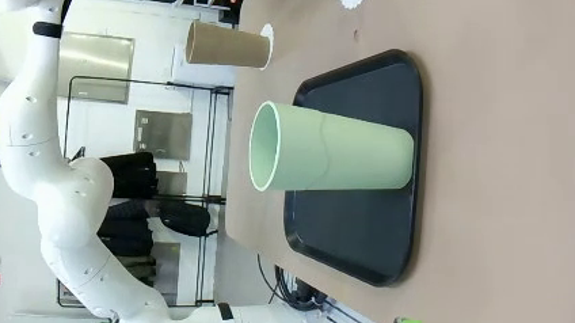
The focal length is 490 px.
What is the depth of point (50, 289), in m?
4.04
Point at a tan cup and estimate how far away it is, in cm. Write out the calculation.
Pixel: (210, 44)
Opposite edges: (227, 63), (230, 28)
Apparent span = sqrt((230 - 227)^2 + (63 - 28)^2) = 35 px
True span ≈ 7.0 cm
Distance from the camera = focal length * true span / apparent span = 490 * 7.0 / 35 = 98.0 cm
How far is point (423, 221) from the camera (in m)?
0.48
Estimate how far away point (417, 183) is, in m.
0.48
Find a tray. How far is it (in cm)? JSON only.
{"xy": [358, 232], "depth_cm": 59.9}
